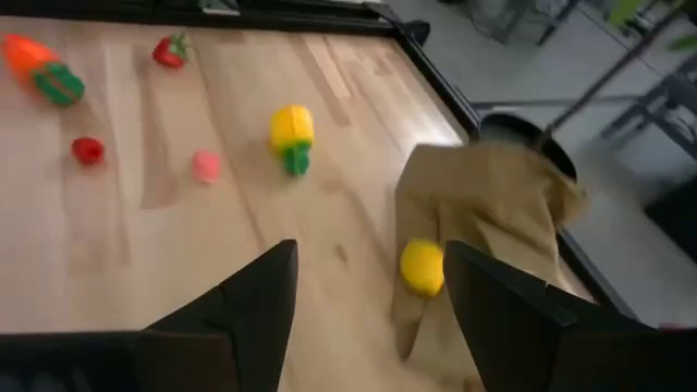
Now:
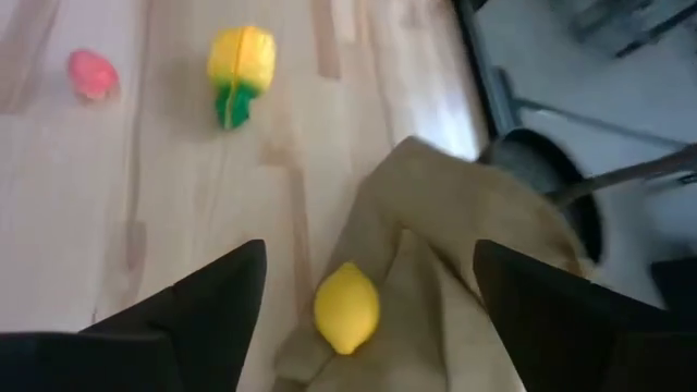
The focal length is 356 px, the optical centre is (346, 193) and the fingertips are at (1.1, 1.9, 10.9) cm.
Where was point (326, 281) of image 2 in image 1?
[402, 253]
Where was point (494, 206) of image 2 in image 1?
[494, 165]
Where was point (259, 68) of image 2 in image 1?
[307, 129]
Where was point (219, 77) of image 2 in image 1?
[283, 143]
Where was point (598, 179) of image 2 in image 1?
[552, 125]
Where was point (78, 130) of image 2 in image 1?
[211, 203]
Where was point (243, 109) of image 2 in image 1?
[305, 160]
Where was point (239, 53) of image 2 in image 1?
[292, 124]
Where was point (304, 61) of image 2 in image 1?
[323, 118]
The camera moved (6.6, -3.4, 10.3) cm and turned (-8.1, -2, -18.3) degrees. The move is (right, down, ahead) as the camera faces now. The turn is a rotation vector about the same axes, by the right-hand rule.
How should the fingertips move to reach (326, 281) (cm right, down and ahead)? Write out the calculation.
In image 1: (402, 253)
Lens distortion: small
With the camera's turn undone = (402, 253) rotated by (8.1, 2, 18.3) degrees = (400, 219)
Shift in x = 400 − 326 = 74 px
Pixels from centre = 400 − 346 = 54 px
Depth = (focal length × move right − pixels from centre × move ahead) / shift = (356 × 6.6 − 54 × 10.3) / 74 = (2349.6 − 556.2) / 74 = 1793.4 / 74 = 24.2 cm
Right of the camera = (x − centre x) × depth / focal length = (326 − 346) × 24.2 / 356 = -1.4 cm
Down from the camera = (y − centre y) × depth / focal length = (281 − 193) × 24.2 / 356 = 6.0 cm
From the fingertips = (right, down, depth) − fingertips = (-1.4, 6.0, 24.2) − (1.1, 1.9, 10.9) = (-2.5, 4.1, 13.3) cm
Between the fingers? no
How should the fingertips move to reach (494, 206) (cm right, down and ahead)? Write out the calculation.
In image 1: (494, 165)
Lens distortion: small
With the camera's turn undone = (494, 165) rotated by (8.1, 2, 18.3) degrees = (520, 165)
Shift in y = 165 − 206 = -41 px
Pixels from centre = 165 − 193 = -28 px
Depth = (focal length × move down − pixels from centre × move ahead) / shift = (356 × (-3.4) − (-28) × 10.3) / (-41) = (-1210.4 − (-288.4)) / (-41) = -922 / (-41) = 22.5 cm
Right of the camera = (x − centre x) × depth / focal length = (494 − 346) × 22.5 / 356 = 9.4 cm
Down from the camera = (y − centre y) × depth / focal length = (206 − 193) × 22.5 / 356 = 0.8 cm
From the fingertips = (right, down, depth) − fingertips = (9.4, 0.8, 22.5) − (1.1, 1.9, 10.9) = (8.3, -1.1, 11.6) cm
Between the fingers? no
